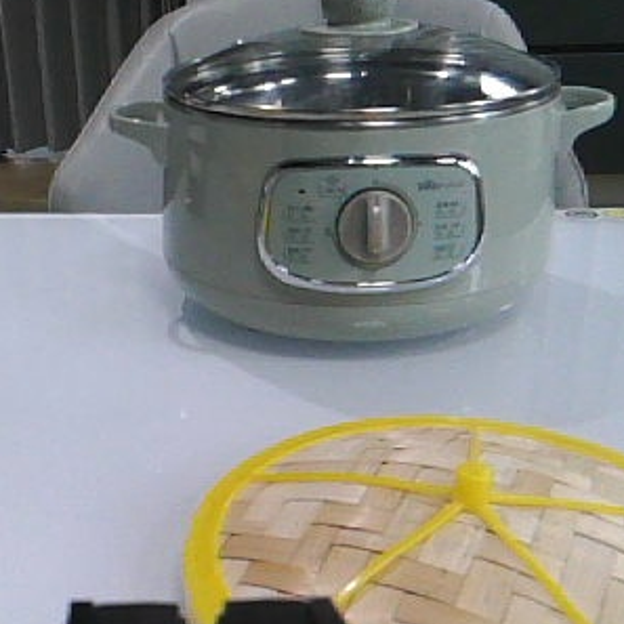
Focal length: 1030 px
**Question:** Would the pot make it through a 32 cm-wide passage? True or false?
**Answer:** True

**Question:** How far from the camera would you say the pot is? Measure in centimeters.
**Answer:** 53.9 cm

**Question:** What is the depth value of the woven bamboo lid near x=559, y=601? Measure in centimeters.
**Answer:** 34.9 cm

